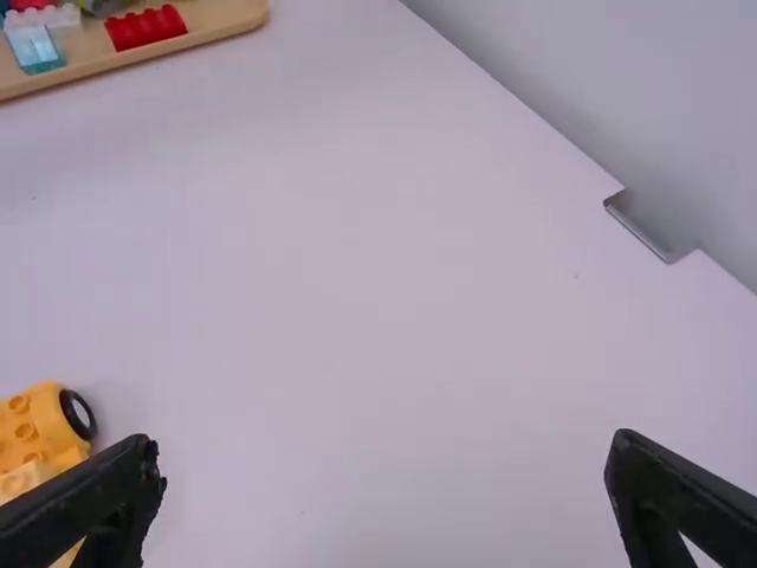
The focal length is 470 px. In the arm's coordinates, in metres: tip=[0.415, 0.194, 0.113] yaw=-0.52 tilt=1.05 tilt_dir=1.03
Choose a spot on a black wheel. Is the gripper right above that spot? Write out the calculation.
Black wheel: pixel (78, 415)
Where the gripper would land: (373, 539)
Gap right in the picture ~ -0.149 m
Gap up in the picture ~ 0.053 m
Picture right, in the arm's axes = (cos(yaw), sin(yaw)) = (cos(-0.52), sin(-0.52)) = (0.868, -0.497)
Picture up, in the arm's axes = (-sin(yaw), cos(yaw)) = (0.497, 0.868)
Move = gap right * picture right + gap up * picture up = -0.149 * (0.868, -0.497) + 0.053 * (0.497, 0.868) = (-0.103, 0.120) m
Goal = tip + move = (0.415, 0.194) + (-0.103, 0.120) = (0.312, 0.314) m
Distance to move = sqrt((-0.103)**2 + 0.120**2) = 0.158 m
Lined up (within 0.02 m)? 0.158 >= 0.02, so no
